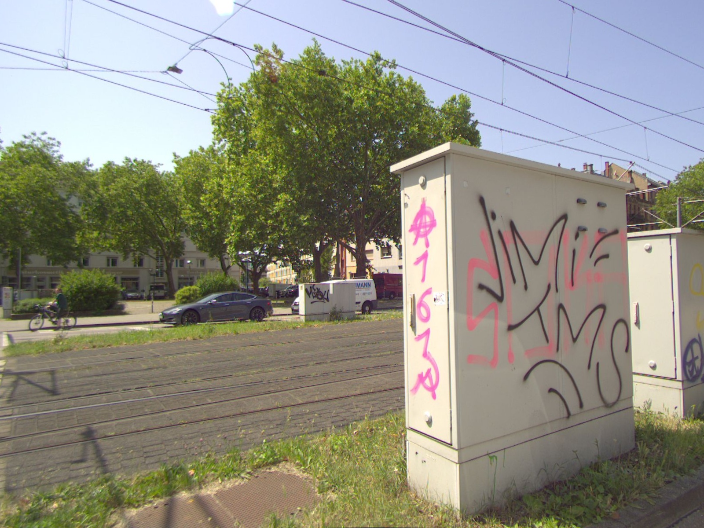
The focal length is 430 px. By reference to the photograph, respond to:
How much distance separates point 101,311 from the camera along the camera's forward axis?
24.6m

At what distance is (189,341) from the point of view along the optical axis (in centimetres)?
1063

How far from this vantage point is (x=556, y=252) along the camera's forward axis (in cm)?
302

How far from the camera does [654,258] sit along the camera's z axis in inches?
161

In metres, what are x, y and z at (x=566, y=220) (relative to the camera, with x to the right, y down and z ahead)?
(1.58, -0.31, 3.10)

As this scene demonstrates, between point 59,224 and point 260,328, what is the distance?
1724 inches

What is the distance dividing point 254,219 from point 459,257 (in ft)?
101

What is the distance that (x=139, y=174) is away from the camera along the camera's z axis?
54.4 m

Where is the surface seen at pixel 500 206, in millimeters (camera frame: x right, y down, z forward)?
(953, -355, 2720)

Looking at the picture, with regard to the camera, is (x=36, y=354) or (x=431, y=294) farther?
(x=36, y=354)

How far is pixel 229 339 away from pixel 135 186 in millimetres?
52480

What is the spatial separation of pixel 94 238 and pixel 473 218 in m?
62.6

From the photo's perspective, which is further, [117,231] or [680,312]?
[117,231]

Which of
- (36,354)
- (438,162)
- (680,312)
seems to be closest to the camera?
(438,162)

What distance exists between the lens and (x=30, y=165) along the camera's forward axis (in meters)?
43.4

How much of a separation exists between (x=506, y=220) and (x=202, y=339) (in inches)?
378

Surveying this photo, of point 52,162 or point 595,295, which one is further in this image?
point 52,162

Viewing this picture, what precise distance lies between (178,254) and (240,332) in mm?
72419

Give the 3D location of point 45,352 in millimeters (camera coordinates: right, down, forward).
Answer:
(-6469, 1796, 9596)

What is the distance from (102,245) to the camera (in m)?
61.4

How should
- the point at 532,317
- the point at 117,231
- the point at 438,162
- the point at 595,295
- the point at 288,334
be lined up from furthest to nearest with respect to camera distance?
the point at 117,231 > the point at 288,334 > the point at 595,295 > the point at 532,317 > the point at 438,162

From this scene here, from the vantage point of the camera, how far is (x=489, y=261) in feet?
8.74

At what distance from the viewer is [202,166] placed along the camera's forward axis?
178 feet
